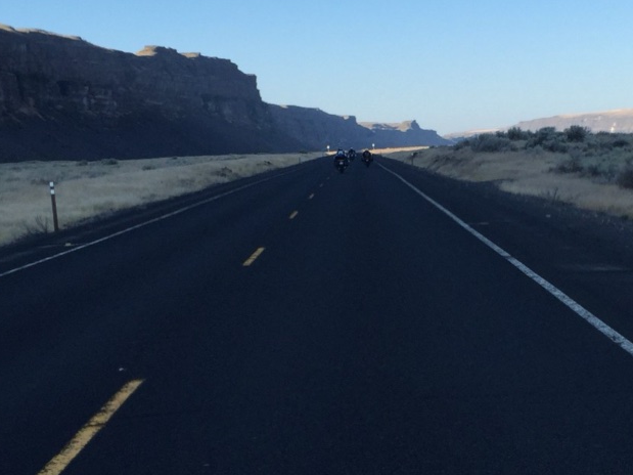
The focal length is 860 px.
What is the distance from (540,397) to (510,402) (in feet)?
0.90

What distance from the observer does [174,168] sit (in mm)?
78194

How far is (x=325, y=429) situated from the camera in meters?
6.21

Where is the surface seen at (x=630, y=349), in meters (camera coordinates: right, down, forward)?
(3.01, 1.08, 7.93)

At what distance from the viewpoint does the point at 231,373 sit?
7.99 meters

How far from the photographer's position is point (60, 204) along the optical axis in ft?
117

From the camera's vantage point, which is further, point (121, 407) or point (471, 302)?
point (471, 302)

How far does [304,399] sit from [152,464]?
157 centimetres

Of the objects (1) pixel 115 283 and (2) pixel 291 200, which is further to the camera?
(2) pixel 291 200

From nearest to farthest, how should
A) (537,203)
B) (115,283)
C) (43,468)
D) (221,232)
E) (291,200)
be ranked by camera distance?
(43,468) < (115,283) < (221,232) < (537,203) < (291,200)

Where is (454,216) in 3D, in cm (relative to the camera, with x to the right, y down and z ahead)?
(380, -56, 2336)

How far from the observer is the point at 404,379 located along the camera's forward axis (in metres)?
7.43

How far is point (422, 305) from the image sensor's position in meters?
10.8

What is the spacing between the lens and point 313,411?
667 cm

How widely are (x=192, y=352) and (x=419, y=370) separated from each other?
244 cm

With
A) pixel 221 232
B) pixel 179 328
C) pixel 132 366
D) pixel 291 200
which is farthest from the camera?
pixel 291 200

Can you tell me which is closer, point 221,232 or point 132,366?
point 132,366

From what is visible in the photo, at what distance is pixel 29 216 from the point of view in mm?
29791

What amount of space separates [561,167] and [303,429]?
127ft

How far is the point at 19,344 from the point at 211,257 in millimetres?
6978

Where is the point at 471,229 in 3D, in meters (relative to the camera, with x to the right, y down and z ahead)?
(3.61, -0.17, 19.72)

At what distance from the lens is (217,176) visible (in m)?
60.9

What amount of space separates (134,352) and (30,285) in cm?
604
